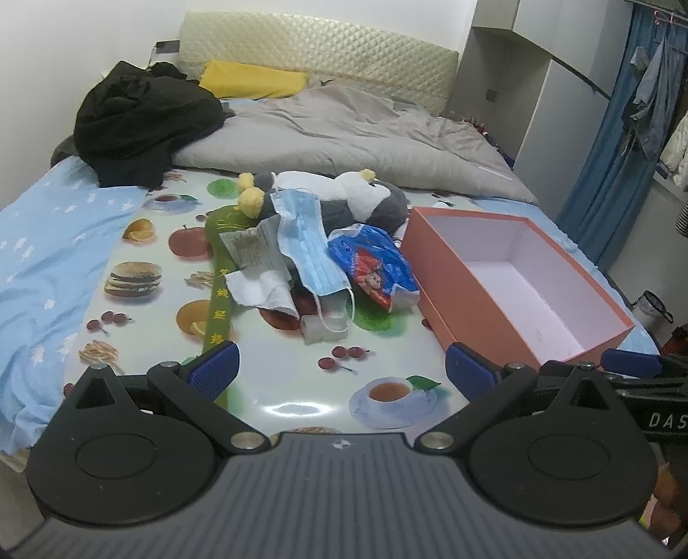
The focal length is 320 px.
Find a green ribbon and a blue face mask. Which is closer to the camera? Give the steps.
Green ribbon: at (219, 297), depth ~ 40.1 cm
Blue face mask: at (308, 241), depth ~ 47.8 cm
Depths: 40.1 < 47.8
Answer: green ribbon
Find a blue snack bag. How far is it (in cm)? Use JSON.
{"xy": [372, 265], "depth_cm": 47.0}
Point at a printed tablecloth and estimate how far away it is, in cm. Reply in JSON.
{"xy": [142, 275], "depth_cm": 43.2}
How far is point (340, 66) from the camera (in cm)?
174.9
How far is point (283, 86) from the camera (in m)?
1.600
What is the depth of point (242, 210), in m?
0.495
